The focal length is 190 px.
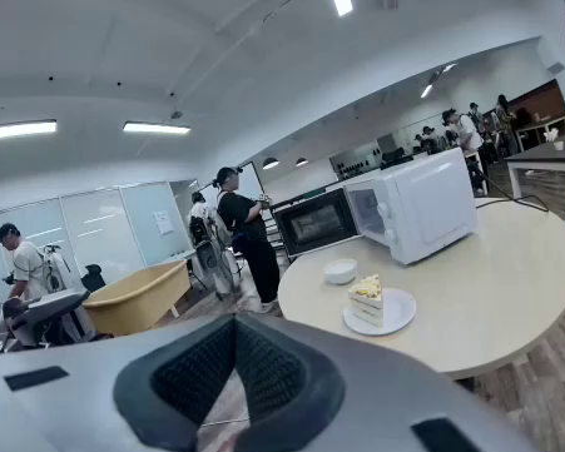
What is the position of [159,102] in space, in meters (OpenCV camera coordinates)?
(-2.174, -2.340, 2.609)

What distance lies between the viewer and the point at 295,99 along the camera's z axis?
9.962 ft

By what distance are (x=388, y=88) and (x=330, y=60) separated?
3.447 feet

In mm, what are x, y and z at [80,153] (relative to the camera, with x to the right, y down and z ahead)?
(-3622, -1349, 2095)

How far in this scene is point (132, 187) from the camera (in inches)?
114.93

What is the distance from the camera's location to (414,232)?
468 millimetres

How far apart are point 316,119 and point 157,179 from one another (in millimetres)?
3430

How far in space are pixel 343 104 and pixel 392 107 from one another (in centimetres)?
161.4

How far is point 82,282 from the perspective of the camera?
1.749 meters

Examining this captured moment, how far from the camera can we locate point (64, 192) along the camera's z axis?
181.4 cm

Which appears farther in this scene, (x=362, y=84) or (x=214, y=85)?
(x=214, y=85)

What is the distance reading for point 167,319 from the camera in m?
2.253

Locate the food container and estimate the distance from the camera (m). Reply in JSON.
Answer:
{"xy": [341, 272], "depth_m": 0.537}

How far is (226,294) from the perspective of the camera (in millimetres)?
2634

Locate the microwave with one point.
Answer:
[426, 204]

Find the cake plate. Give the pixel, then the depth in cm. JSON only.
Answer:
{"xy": [378, 309], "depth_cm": 33.7}

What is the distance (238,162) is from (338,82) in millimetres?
2456

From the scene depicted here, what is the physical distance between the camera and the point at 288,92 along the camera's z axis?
301.7 cm

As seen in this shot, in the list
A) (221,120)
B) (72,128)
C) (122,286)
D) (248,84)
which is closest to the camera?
(122,286)

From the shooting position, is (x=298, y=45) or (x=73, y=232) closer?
(x=73, y=232)
